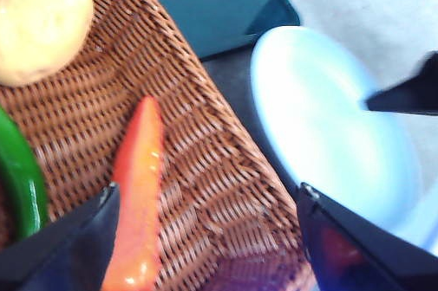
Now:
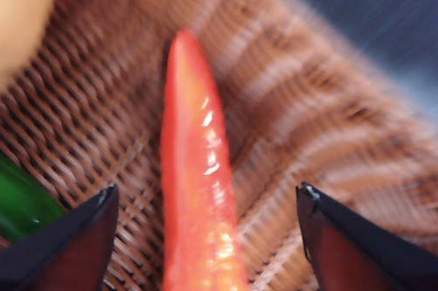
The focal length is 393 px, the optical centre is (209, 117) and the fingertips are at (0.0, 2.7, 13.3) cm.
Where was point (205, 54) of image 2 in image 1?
[161, 112]
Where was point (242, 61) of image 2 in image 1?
[185, 119]
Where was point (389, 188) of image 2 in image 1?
[248, 221]
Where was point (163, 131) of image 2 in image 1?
[121, 150]
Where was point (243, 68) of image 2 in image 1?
[183, 124]
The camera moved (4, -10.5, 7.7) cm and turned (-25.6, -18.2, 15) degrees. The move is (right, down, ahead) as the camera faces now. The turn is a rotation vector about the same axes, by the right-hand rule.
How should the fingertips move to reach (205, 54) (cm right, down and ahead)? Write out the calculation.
Same point in image 1: (161, 112)
Lens distortion: small
Corrected for the turn = (161, 112) rotated by (25.6, 18.2, -15) degrees = (264, -81)
Disparity in y = -81 − 54 = -135 px
Pixels from centre = -81 − 117 = -198 px
Depth = (focal length × move down − pixels from centre × move ahead) / disparity = (393 × (-10.5) − (-198) × 7.7) / (-135) = (-4126.5 − (-1524.6)) / (-135) = -2601.9 / (-135) = 19.3 cm
Right of the camera = (x − centre x) × depth / focal length = (205 − 209) × 19.3 / 393 = -0.2 cm
Down from the camera = (y − centre y) × depth / focal length = (54 − 117) × 19.3 / 393 = -3.1 cm
From the fingertips = (right, down, depth) − fingertips = (-0.2, -3.1, 19.3) − (0.0, 2.7, 13.3) = (-0.2, -5.8, 6.0) cm
Between the fingers? no
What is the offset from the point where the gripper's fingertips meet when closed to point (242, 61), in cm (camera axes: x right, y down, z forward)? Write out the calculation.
Same point in image 1: (185, 119)
Lens distortion: small
Corrected for the turn = (185, 119) rotated by (25.6, 18.2, -15) degrees = (293, -82)
Disparity in y = -82 − 61 = -143 px
Pixels from centre = -82 − 117 = -199 px
Depth = (focal length × move down − pixels from centre × move ahead) / disparity = (393 × (-10.5) − (-199) × 7.7) / (-143) = (-4126.5 − (-1532.3)) / (-143) = -2594.2 / (-143) = 18.1 cm
Right of the camera = (x − centre x) × depth / focal length = (242 − 209) × 18.1 / 393 = 1.5 cm
Down from the camera = (y − centre y) × depth / focal length = (61 − 117) × 18.1 / 393 = -2.6 cm
From the fingertips = (right, down, depth) − fingertips = (1.5, -2.6, 18.1) − (0.0, 2.7, 13.3) = (1.5, -5.3, 4.8) cm
Between the fingers? no
